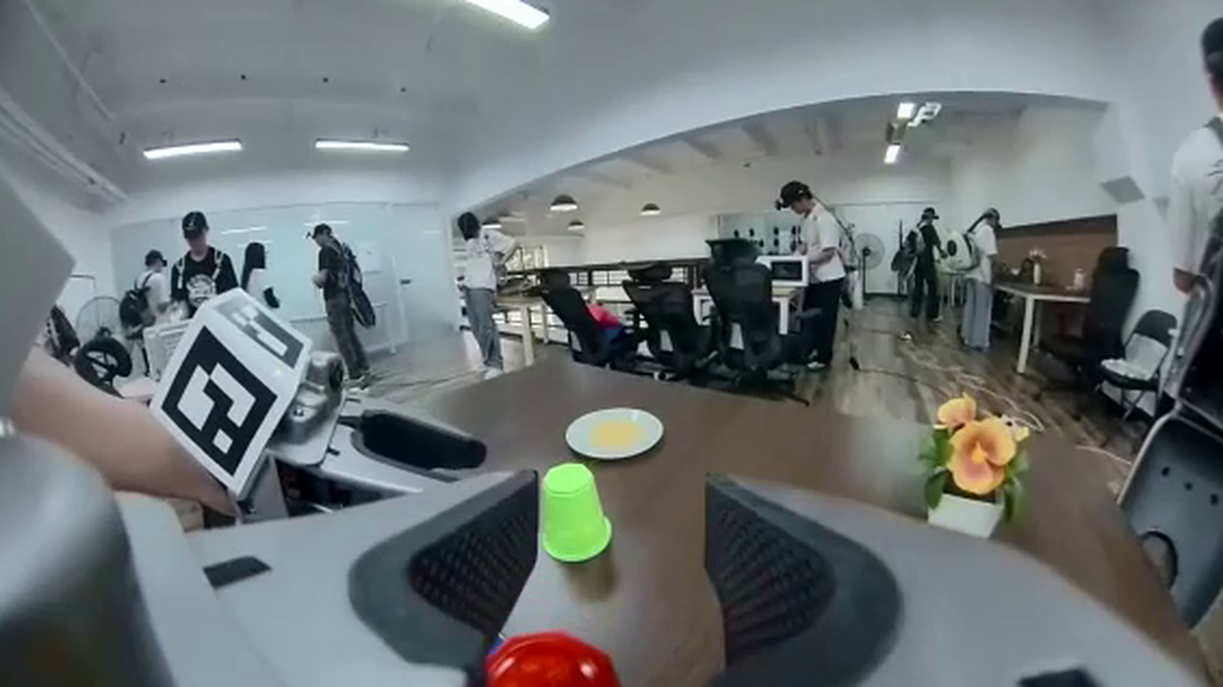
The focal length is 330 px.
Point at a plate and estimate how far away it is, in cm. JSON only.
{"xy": [606, 434], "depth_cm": 51.3}
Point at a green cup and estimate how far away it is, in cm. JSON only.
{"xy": [577, 532], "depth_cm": 28.1}
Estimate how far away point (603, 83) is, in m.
2.916
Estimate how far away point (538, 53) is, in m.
3.027
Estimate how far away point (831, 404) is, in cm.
197.1
